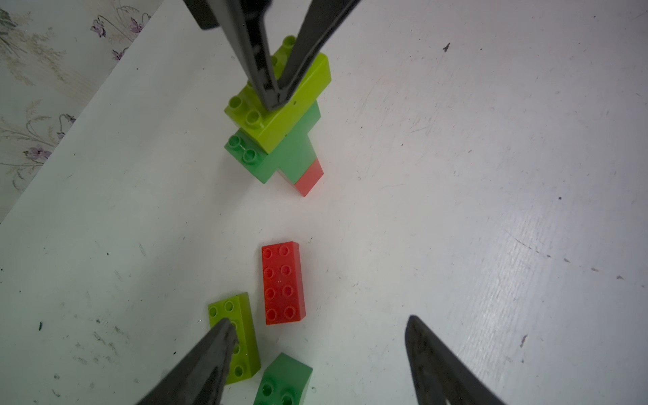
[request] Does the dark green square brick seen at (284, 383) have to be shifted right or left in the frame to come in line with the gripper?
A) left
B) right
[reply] B) right
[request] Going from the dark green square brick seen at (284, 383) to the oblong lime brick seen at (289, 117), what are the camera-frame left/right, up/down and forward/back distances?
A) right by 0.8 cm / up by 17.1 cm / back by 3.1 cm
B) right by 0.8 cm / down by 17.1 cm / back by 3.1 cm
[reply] A) right by 0.8 cm / up by 17.1 cm / back by 3.1 cm
